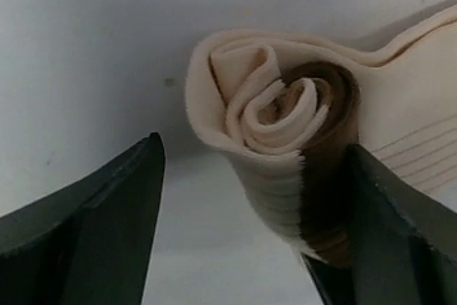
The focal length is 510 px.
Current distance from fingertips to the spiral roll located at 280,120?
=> approx. 0.014 m
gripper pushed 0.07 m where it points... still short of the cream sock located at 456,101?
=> no
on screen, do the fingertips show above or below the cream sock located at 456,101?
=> below
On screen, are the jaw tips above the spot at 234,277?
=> yes
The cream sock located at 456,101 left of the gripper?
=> no
